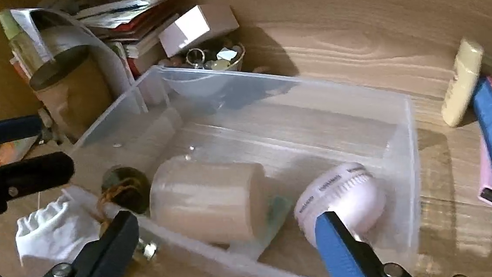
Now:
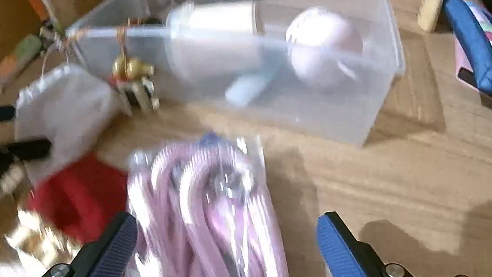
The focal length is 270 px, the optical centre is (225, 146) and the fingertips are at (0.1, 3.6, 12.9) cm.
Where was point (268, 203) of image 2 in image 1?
out of view
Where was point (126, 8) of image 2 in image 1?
[121, 115]
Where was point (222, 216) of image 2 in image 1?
out of view
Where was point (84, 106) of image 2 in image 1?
[80, 241]
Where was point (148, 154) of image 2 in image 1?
out of view
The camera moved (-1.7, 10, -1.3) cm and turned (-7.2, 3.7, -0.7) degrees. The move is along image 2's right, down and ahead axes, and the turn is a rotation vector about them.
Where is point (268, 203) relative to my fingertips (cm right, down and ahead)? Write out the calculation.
In image 1: out of view, so can't triangulate
Depth ≈ 13.7 cm
Right of the camera ≈ 2.3 cm
Down from the camera ≈ 3.0 cm
From the fingertips = (right, down, depth) - fingertips = (2.3, 3.0, 13.7) - (0.1, 3.6, 12.9) = (2.2, -0.6, 0.8) cm
If I closed now, would that point be between the fingertips? maybe
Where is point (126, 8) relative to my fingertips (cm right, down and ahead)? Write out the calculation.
In image 1: (121, 115)
Lens distortion: too large to triangulate
Depth ≈ 24.4 cm
Right of the camera ≈ -10.5 cm
Down from the camera ≈ -14.6 cm
From the fingertips = (right, down, depth) - fingertips = (-10.5, -14.6, 24.4) - (0.1, 3.6, 12.9) = (-10.6, -18.2, 11.5) cm
If I closed now, would that point be between the fingertips? no
